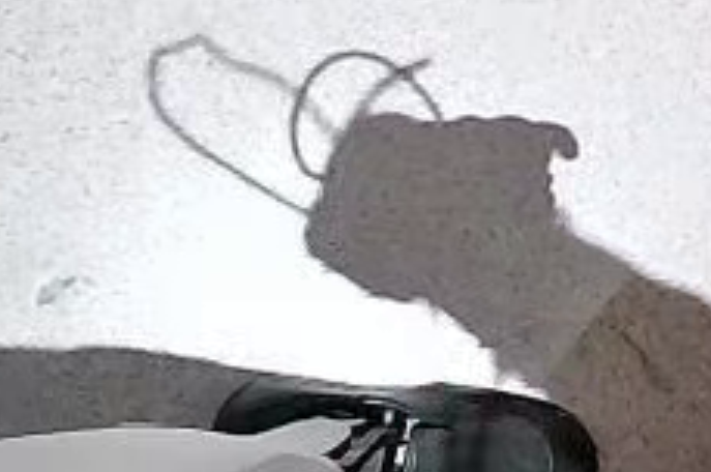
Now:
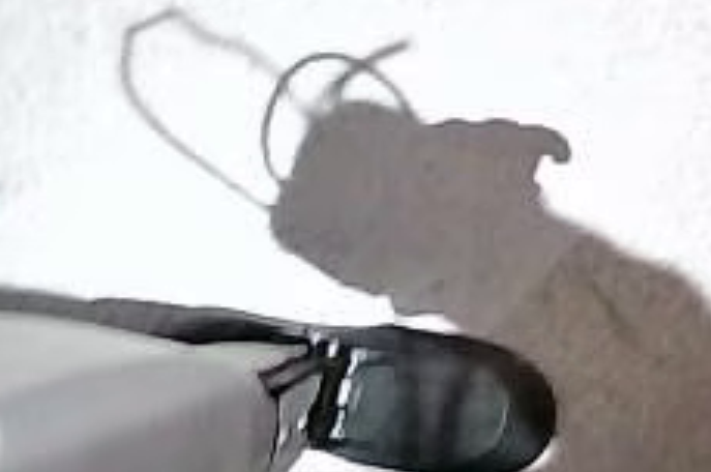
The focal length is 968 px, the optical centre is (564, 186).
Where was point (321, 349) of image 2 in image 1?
[378, 417]
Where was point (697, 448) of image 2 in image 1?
out of view
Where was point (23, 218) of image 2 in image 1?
[94, 306]
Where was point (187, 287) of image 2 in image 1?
[248, 360]
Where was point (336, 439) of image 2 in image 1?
out of view
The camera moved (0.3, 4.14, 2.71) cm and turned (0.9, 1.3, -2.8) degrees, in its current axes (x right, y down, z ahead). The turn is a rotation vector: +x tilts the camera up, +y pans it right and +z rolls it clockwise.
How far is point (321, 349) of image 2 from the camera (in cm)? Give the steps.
In image 1: (378, 417)
Lens distortion: small
With the camera's turn undone = (378, 417) rotated by (-0.9, -1.3, 2.8) degrees = (343, 424)
Disparity in y = 424 - 349 = 75 px
Pixels from centre = 424 - 186 = 238 px
Depth = (focal length * move down - pixels from centre * move ahead) / disparity = (968 * 4.14 - 238 * 2.71) / 75 = (4007.52 - 644.98) / 75 = 3362.54 / 75 = 44.8 cm
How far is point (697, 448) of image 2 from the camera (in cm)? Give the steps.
In image 1: out of view, so can't triangulate
Depth ≈ 50.8 cm
